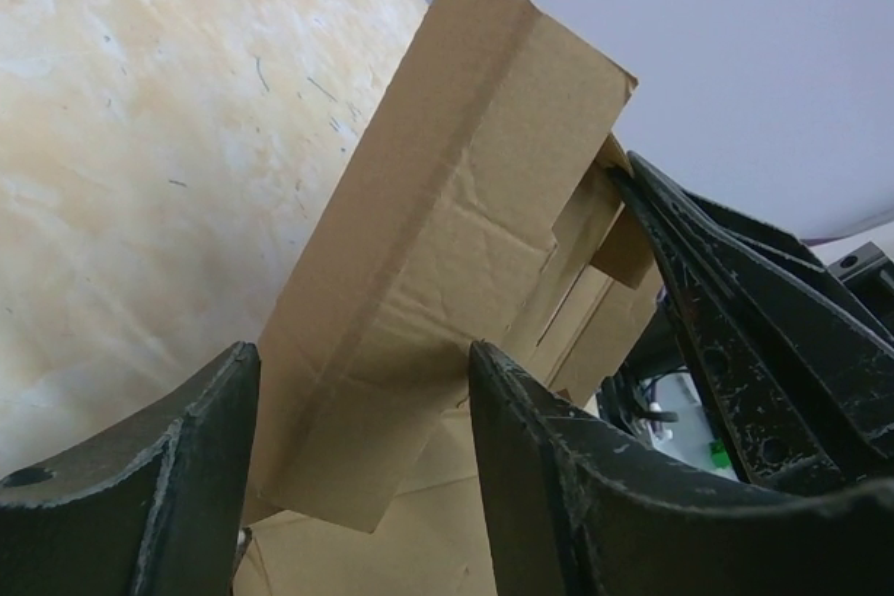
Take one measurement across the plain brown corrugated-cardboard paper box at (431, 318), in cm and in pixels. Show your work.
Actual size ~ 12.6 cm
Endpoints: (327, 519), (577, 37)
Apparent size = sqrt((577 - 327)**2 + (519 - 37)**2) = 543 px
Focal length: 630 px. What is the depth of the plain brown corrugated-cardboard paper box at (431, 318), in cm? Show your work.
Distance = focal length * actual size / apparent size = 630 * 12.6 / 543 = 14.6 cm
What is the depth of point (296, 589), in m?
0.17
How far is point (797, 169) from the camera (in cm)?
77.5
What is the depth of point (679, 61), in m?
0.72
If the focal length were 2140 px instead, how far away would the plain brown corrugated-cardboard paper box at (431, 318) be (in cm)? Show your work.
Distance = focal length * actual size / apparent size = 2140 * 12.6 / 543 = 49.7 cm
